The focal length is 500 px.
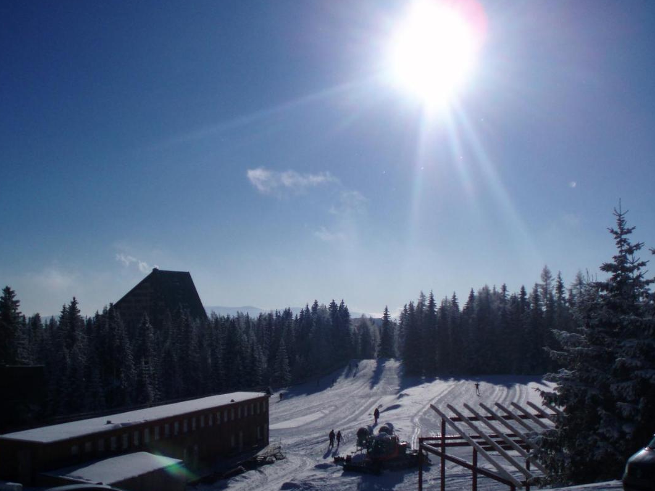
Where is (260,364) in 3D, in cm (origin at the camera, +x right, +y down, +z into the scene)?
(-1061, 1882, 7832)

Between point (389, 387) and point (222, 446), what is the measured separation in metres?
42.8

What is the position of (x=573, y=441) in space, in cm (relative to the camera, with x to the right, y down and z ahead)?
(859, 690, 1755)

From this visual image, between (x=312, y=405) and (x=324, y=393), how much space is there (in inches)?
414

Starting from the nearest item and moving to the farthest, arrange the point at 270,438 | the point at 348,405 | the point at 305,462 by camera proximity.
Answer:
the point at 305,462 < the point at 270,438 < the point at 348,405

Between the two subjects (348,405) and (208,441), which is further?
(348,405)

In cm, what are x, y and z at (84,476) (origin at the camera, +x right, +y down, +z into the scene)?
(-967, 922, 1963)

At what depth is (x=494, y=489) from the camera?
80.2ft

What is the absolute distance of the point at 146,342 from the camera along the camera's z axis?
209 feet

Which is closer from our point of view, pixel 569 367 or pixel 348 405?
pixel 569 367

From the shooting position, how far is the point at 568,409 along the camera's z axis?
18.0 m

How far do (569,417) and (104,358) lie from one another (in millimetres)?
52707

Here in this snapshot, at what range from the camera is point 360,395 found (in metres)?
68.6

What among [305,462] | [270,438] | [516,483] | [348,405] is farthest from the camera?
[348,405]

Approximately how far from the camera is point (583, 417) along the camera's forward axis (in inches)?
682

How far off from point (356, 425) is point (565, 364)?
30972mm

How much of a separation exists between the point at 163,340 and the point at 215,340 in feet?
28.2

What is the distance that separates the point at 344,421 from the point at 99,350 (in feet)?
95.9

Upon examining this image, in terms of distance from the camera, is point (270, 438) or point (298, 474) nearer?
point (298, 474)

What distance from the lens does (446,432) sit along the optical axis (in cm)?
4079

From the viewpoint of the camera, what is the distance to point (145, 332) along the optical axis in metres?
64.8

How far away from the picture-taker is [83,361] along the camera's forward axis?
52.9 meters

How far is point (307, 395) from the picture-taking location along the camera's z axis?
237ft
